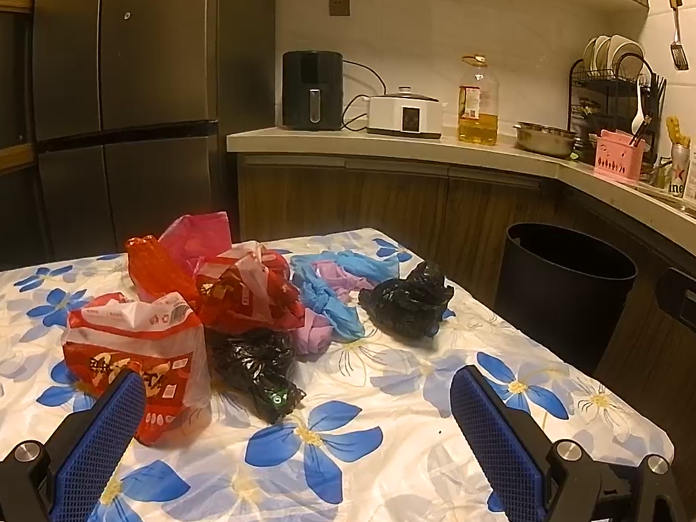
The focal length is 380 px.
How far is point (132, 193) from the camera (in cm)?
101.3
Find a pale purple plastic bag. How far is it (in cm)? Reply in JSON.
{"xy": [317, 335], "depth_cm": 33.7}
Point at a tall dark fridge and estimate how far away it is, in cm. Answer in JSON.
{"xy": [129, 56], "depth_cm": 84.2}
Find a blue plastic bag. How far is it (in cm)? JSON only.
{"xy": [329, 292], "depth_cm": 38.0}
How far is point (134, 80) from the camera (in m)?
0.870
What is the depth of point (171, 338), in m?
0.255
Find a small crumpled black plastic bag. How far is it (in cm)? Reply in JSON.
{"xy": [256, 365], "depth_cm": 27.6}
